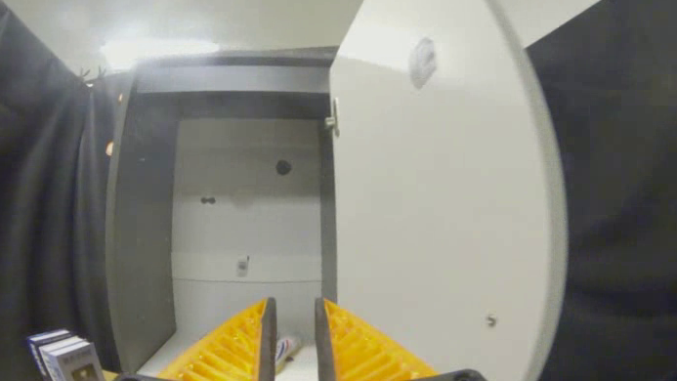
Input: Identify whichever of the point at (140, 342) and the point at (558, 43) lies farther from the camera. Reply in plain English.
Output: Comparing the point at (558, 43) and the point at (140, 342), the more distant object is the point at (558, 43).
Input: Quick check: how far is the point at (140, 342) from the point at (359, 53)? Reply in plain English.
Output: distance from the point at (140, 342) to the point at (359, 53) is roughly 60.8 centimeters
Input: what's the real distance the point at (109, 127) to the point at (229, 259)
Reply in plain English.
Output: A straight line from the point at (109, 127) to the point at (229, 259) would be 70.9 centimeters long.
Input: Compared with the point at (359, 53), is the point at (109, 127) closer to the camera? True or false?
Output: False
Input: What's the distance to the point at (288, 188) from the camera position? Reply in plain English.
Output: The point at (288, 188) has a depth from the camera of 74.8 centimeters.
Input: What is the distance between the camera and the point at (229, 259)? Reply in plain English.
Output: Looking through the camera, the point at (229, 259) is about 68.0 centimeters away.
Input: Guess how far the point at (361, 60) is from the lens. Reply in plain English.
Output: Measured from the camera, the point at (361, 60) is 34.5 centimeters away.
